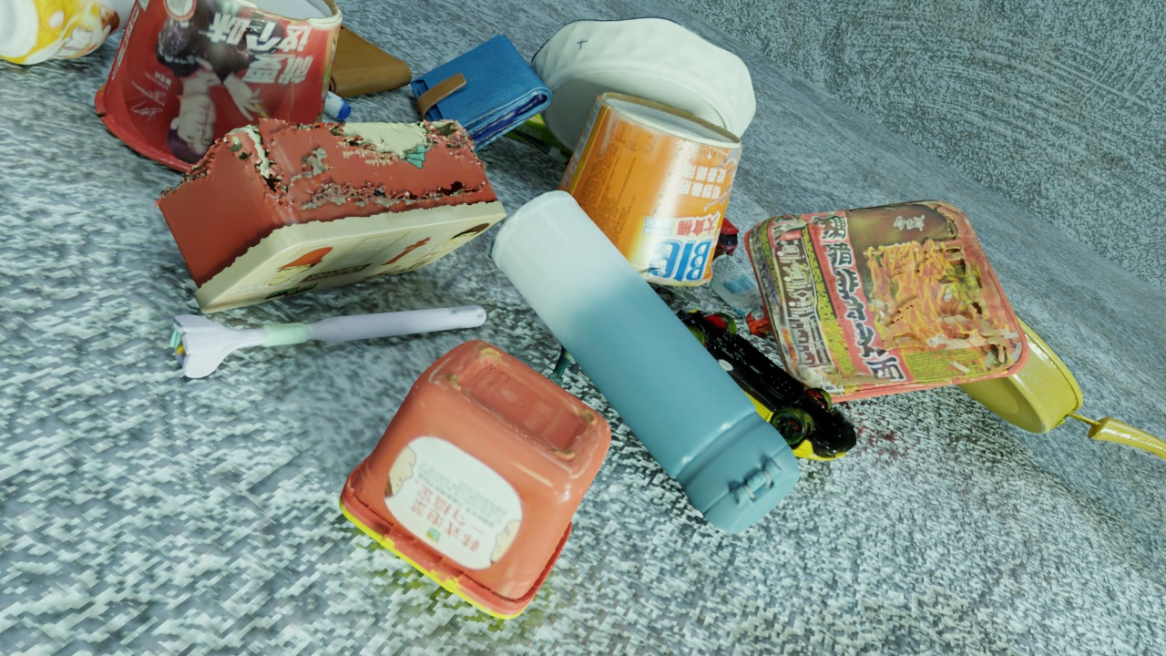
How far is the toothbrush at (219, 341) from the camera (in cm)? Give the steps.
Opposite edges: (172, 335), (483, 323)
Actual size parallel to the image plane ~ 16.2 cm
Apparent size = sqrt((483 - 172)**2 + (335 - 323)**2) = 311 px
Focal length ~ 840 px
Distance from the camera = focal length * actual size / apparent size = 840 * 16.2 / 311 = 43.8 cm
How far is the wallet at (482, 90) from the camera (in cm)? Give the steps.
Opposite edges: (424, 117), (524, 58)
Actual size parallel to the image plane ~ 10.3 cm
Apparent size = sqrt((524 - 424)**2 + (117 - 58)**2) = 116 px
Distance from the camera = focal length * actual size / apparent size = 840 * 10.3 / 116 = 74.6 cm
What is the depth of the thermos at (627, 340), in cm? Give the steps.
Opposite edges: (519, 209), (771, 510)
Actual size parallel to the image plane ~ 22.7 cm
Apparent size = sqrt((771 - 519)**2 + (510 - 209)**2) = 393 px
Distance from the camera = focal length * actual size / apparent size = 840 * 22.7 / 393 = 48.5 cm
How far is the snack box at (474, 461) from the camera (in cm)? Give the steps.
Opposite edges: (548, 378), (418, 570)
Actual size parallel to the image plane ~ 9.6 cm
Apparent size = sqrt((548 - 418)**2 + (570 - 378)**2) = 232 px
Distance from the camera = focal length * actual size / apparent size = 840 * 9.6 / 232 = 34.8 cm
